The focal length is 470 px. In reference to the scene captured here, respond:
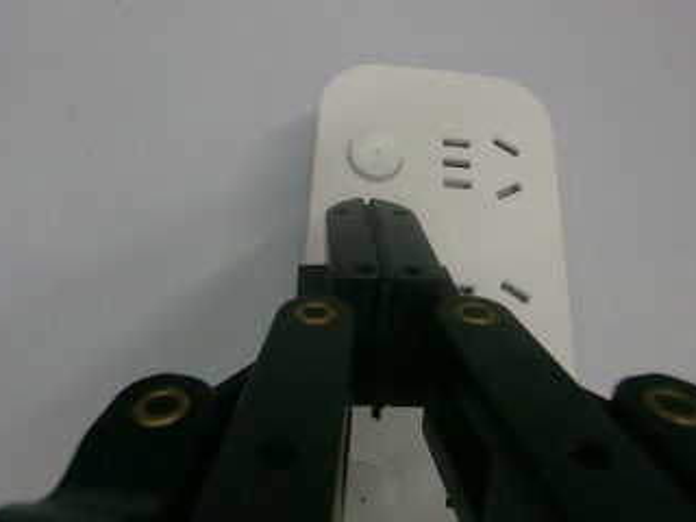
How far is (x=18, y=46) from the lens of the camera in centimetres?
16.5

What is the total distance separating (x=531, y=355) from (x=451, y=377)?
12 mm

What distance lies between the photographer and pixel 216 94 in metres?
0.165

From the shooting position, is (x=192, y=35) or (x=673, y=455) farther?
(x=192, y=35)

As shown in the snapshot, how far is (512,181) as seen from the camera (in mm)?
128

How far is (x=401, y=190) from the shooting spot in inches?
4.89

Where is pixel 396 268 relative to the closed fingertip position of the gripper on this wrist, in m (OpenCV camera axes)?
(0.007, 0.006, -0.025)

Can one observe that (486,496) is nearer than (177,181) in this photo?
Yes

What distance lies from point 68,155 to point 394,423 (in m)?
0.136

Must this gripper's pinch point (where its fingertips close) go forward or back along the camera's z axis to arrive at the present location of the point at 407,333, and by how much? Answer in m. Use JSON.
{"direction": "back", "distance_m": 0.024}

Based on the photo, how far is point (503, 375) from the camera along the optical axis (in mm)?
64

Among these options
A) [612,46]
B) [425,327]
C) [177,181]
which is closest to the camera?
[425,327]

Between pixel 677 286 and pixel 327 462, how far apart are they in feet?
0.515

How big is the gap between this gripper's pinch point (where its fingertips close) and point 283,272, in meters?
0.045

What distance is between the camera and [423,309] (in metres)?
0.082

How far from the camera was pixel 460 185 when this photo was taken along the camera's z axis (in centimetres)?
12.7

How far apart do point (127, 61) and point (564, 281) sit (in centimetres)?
16.1

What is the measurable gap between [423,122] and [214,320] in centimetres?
8.3

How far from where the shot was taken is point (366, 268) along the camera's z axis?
84mm

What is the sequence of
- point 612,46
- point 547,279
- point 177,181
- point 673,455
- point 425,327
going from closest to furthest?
1. point 673,455
2. point 425,327
3. point 547,279
4. point 177,181
5. point 612,46

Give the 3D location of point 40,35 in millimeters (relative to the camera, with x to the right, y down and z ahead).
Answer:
(-112, -82, 167)

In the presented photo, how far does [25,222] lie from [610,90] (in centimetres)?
21.3

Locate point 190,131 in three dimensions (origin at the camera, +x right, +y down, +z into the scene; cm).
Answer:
(-5.4, -4.4, 15.9)

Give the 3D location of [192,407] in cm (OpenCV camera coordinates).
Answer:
(-2.0, 1.9, 6.1)

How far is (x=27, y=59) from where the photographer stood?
0.535 feet

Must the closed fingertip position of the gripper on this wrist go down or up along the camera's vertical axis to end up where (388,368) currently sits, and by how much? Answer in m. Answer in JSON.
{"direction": "down", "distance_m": 0.024}

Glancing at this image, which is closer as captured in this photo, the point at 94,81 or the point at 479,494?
the point at 479,494
